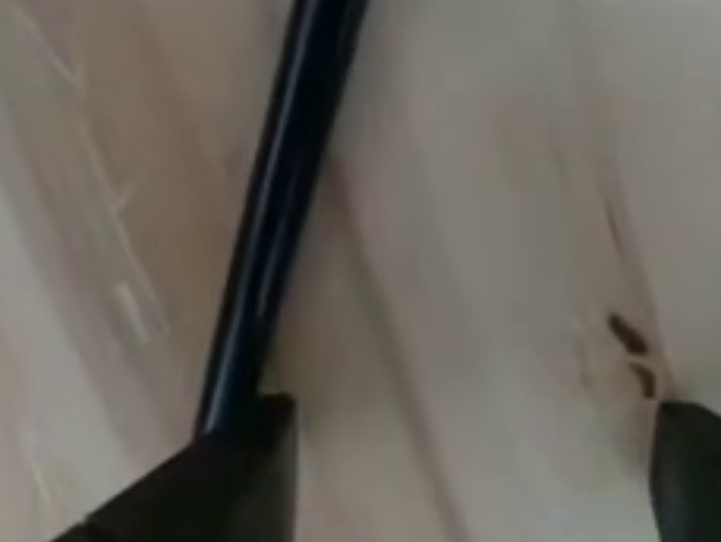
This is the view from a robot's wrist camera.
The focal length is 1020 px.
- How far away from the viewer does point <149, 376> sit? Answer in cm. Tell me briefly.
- Close to 11.1 cm.
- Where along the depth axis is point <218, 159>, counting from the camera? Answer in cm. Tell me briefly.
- Maybe 10.1 cm.
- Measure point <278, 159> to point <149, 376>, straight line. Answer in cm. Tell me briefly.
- About 3.1 cm, straight-line.
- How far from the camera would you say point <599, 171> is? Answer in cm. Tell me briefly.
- Close to 9.6 cm.
